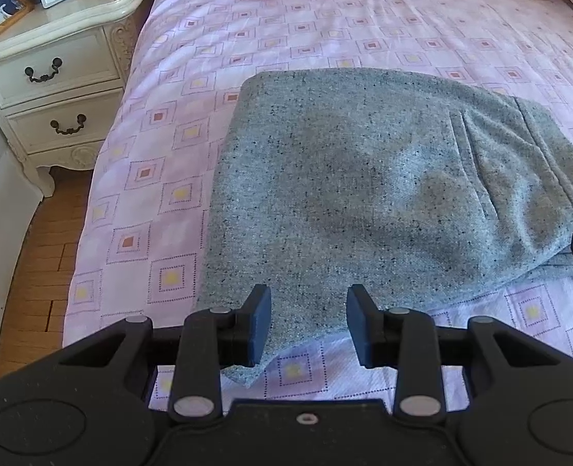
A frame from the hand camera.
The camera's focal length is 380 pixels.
Of the pair the spot at pixel (x=280, y=23) and the spot at pixel (x=543, y=246), the one farther out is the spot at pixel (x=280, y=23).
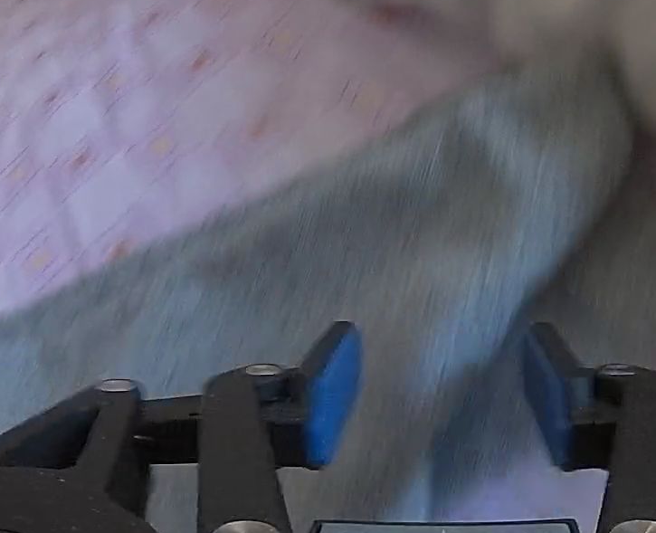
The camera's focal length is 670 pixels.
Of the pair the spot at pixel (x=555, y=153) and the spot at pixel (x=612, y=379), the one farther out is the spot at pixel (x=555, y=153).
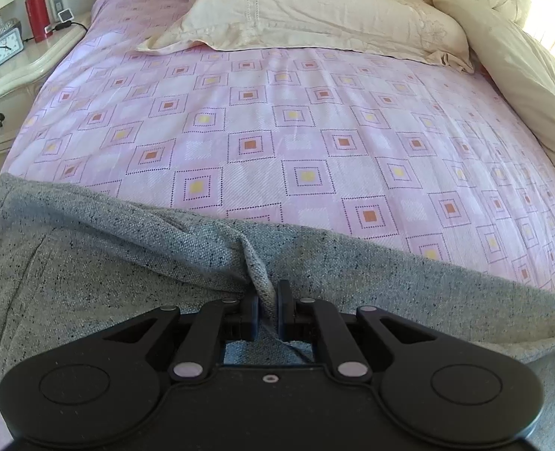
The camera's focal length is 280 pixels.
Of the pair the spot at pixel (x=263, y=129) and the spot at pixel (x=403, y=114), the one farther out is the spot at pixel (x=403, y=114).
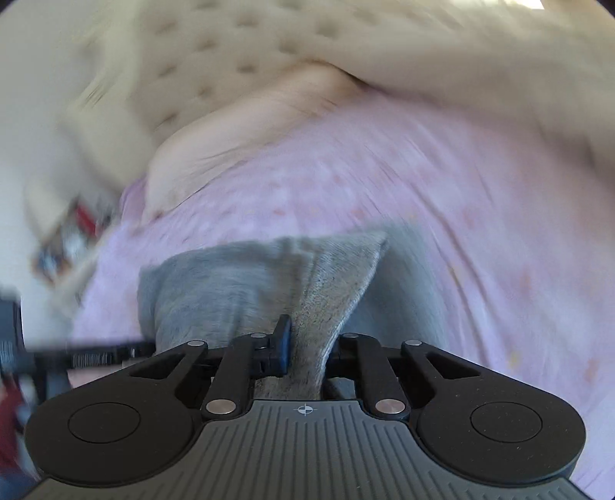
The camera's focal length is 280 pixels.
Of the pair the spot at pixel (x=447, y=330) and the spot at pixel (x=384, y=172), the one farther out is the spot at pixel (x=384, y=172).
